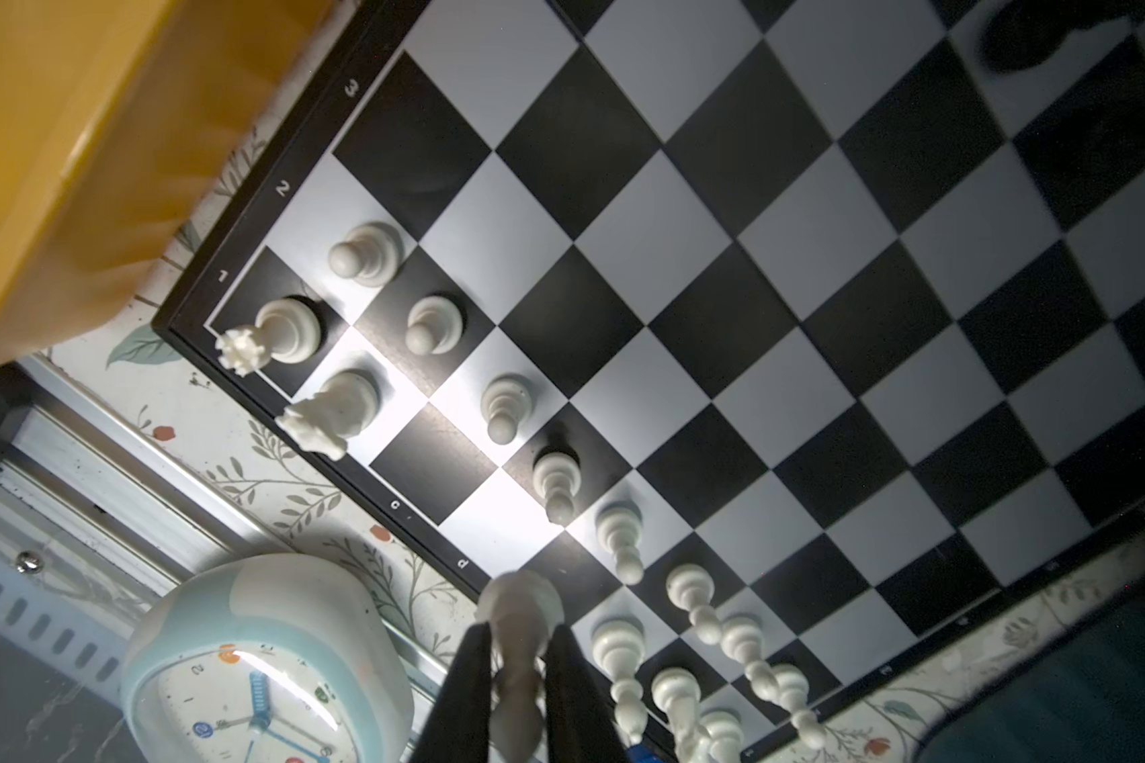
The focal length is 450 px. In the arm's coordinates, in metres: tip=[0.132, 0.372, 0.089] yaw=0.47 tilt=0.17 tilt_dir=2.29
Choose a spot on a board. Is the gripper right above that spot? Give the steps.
Board: pixel (736, 279)
Going straight down, the gripper lands at: (517, 651)
Error right in the image ≈ 0.061 m
Error up in the image ≈ 0.067 m
Image right, in the arm's axes = (cos(yaw), sin(yaw)) = (cos(0.47), sin(0.47)) = (0.892, 0.453)
Image up, in the arm's axes = (-sin(yaw), cos(yaw)) = (-0.453, 0.892)
Move = error right * image right + error up * image up = 0.061 * (0.892, 0.453) + 0.067 * (-0.453, 0.892) = (0.024, 0.087) m
Target = tip + move = (0.132, 0.372) + (0.024, 0.087) = (0.156, 0.459) m
Distance to move = sqrt(0.024^2 + 0.087^2) = 0.090 m
Lined up (within 0.02 m)? 0.090 >= 0.02, so no
